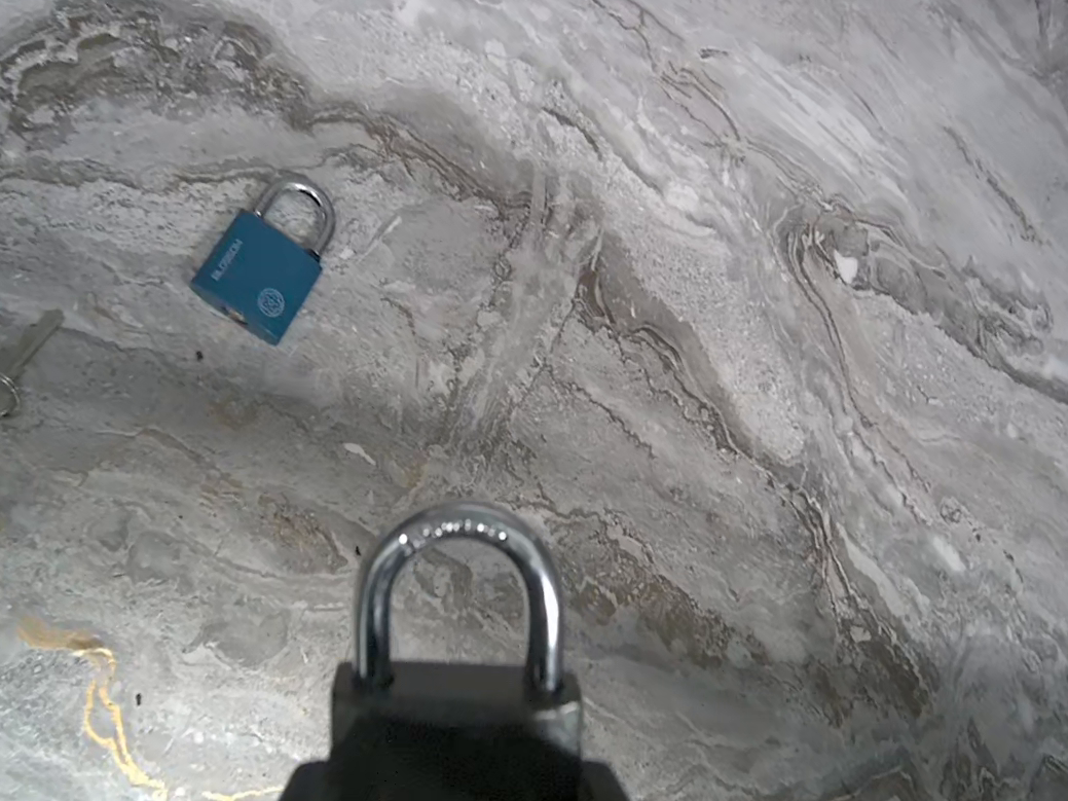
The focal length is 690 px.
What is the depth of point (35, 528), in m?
0.232
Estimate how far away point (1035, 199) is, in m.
0.531
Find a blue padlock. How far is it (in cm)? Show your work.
Pixel: (257, 272)
Edge pixels: (230, 317), (320, 187)
Size in the image = sqrt((320 - 230)^2 + (317 - 187)^2) = 158 px
Real size ≈ 6.5 cm
Distance = focal length * real size / size in the image = 690 * 6.5 / 158 = 28.4 cm
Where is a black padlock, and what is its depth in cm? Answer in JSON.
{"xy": [455, 742], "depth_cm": 8.4}
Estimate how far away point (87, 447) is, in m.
0.242
